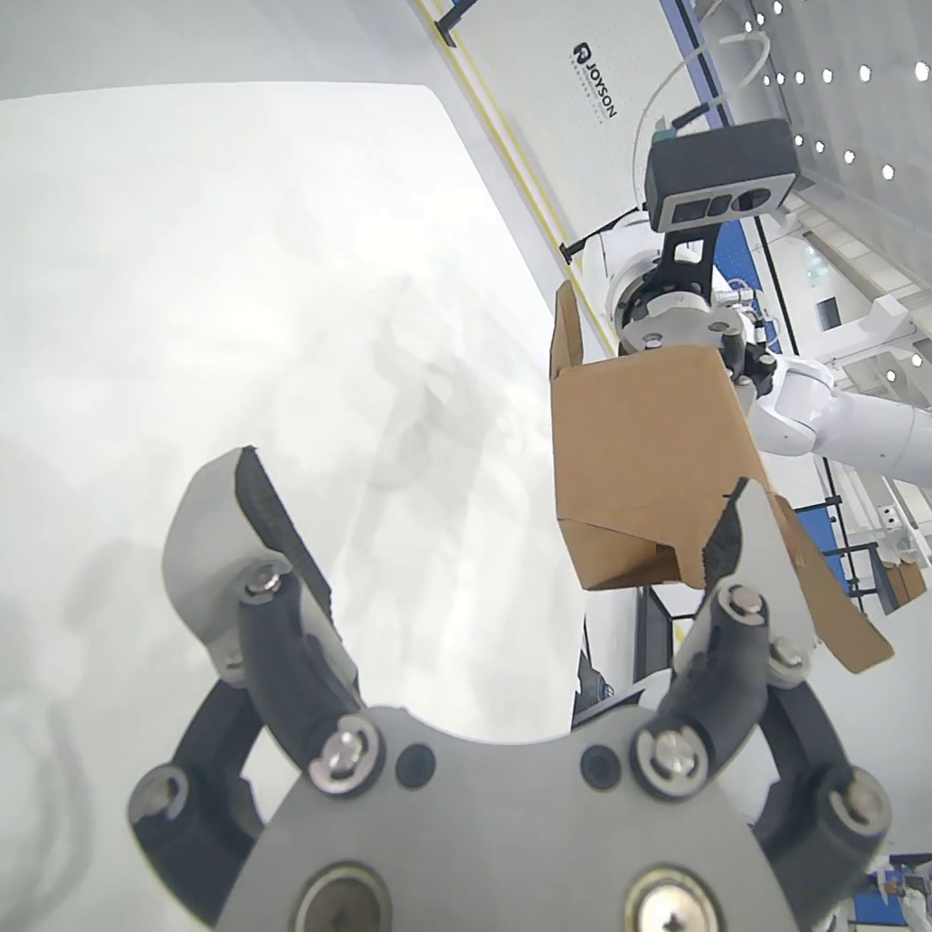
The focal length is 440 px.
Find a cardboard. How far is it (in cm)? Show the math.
Location: (650, 432)
Endpoints: (573, 561), (757, 452)
Size in the image = sqrt((757 - 573)**2 + (561 - 452)**2) = 214 px
Physical size ~ 9.2 cm
Distance from the camera = focal length * physical size / size in the image = 440 * 9.2 / 214 = 18.9 cm
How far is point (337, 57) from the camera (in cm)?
145.1
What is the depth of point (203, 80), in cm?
96.9
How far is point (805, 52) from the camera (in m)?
4.73
